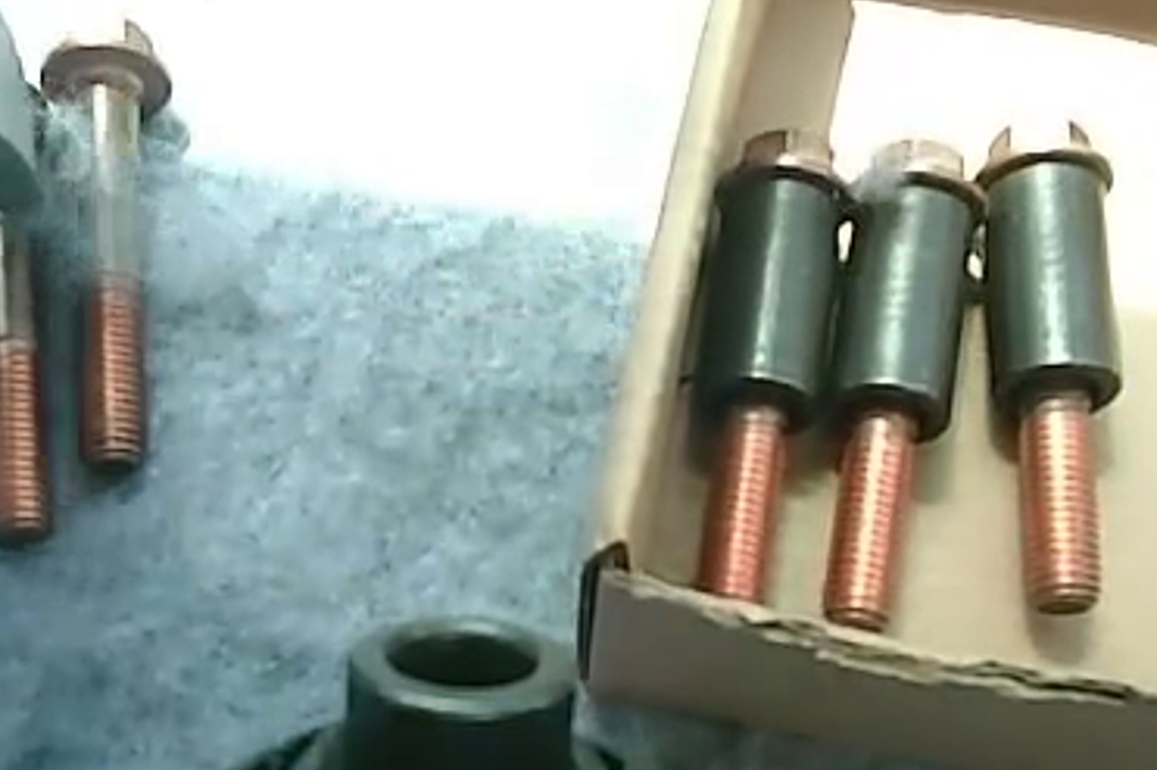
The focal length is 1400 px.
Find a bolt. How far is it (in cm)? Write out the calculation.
Location: (110, 70)
Opposite edges: (100, 35), (146, 447)
Size in the image = sqrt((146 - 100)^2 + (447 - 35)^2) = 415 px
Physical size: about 6.6 cm
Depth = focal length * physical size / size in the image = 1400 * 6.6 / 415 = 22.3 cm
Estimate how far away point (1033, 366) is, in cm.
19.4
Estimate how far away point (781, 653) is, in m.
0.151
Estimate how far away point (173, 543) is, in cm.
20.1
